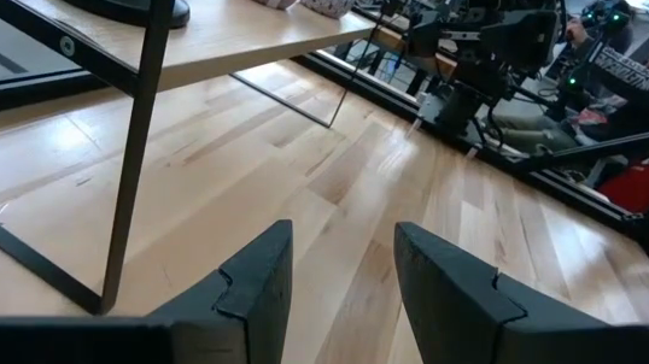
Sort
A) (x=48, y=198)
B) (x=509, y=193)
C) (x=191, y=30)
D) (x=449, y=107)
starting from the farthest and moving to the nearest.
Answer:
1. (x=449, y=107)
2. (x=509, y=193)
3. (x=48, y=198)
4. (x=191, y=30)

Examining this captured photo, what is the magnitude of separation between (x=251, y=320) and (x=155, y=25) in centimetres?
12.1

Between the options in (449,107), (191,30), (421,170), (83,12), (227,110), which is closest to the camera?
(83,12)

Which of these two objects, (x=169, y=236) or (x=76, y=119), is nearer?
(x=169, y=236)

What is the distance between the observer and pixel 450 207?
0.446 metres

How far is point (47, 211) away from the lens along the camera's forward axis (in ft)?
0.762

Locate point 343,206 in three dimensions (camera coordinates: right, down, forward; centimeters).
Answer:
(1.7, 2.3, 36.4)

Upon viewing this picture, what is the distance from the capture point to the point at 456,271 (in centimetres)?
7.6

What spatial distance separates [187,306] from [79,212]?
0.224 metres

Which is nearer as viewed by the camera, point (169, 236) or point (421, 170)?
point (169, 236)

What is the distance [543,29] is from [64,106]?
504 mm

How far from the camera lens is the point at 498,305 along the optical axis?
0.063 m

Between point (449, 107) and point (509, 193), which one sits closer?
point (509, 193)

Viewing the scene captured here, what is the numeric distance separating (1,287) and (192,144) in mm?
185

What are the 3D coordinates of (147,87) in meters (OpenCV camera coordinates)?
(-0.069, -0.037, 0.149)

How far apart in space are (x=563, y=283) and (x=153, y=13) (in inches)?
17.59

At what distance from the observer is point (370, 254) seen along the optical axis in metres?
0.327

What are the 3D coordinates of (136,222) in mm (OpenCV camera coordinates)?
(-125, 27, 254)

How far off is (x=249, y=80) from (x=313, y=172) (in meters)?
0.186

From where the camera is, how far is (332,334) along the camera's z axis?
9.82 inches

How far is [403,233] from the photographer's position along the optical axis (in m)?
0.098

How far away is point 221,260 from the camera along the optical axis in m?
0.259

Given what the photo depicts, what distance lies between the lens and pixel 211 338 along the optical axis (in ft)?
0.148
